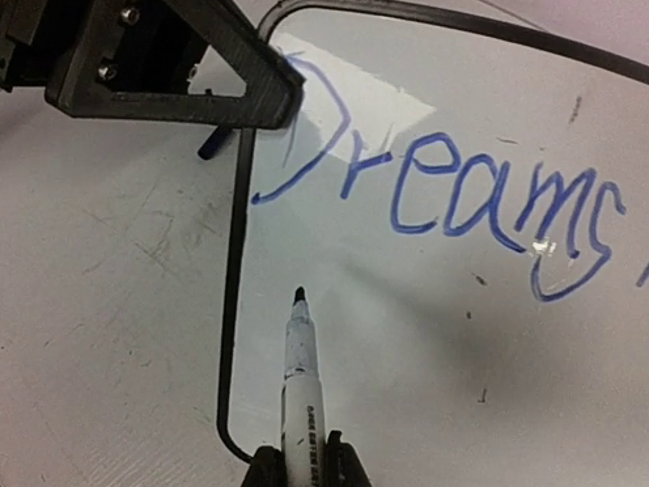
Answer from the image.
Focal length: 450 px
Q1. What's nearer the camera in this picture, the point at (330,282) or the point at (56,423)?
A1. point at (330,282)

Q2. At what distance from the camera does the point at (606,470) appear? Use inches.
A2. 6.0

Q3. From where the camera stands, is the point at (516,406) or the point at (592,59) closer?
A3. point at (592,59)

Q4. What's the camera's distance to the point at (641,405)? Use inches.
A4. 5.5

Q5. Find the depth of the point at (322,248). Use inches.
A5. 6.4

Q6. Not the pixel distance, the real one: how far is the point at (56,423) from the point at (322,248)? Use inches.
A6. 8.5

